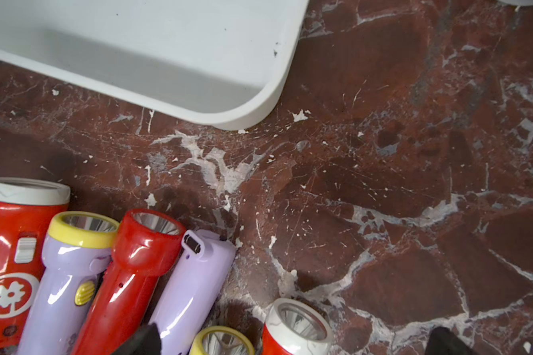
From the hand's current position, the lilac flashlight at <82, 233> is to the left.
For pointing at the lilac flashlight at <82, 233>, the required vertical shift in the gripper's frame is down.
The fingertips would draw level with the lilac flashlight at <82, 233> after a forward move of 9.1 cm.
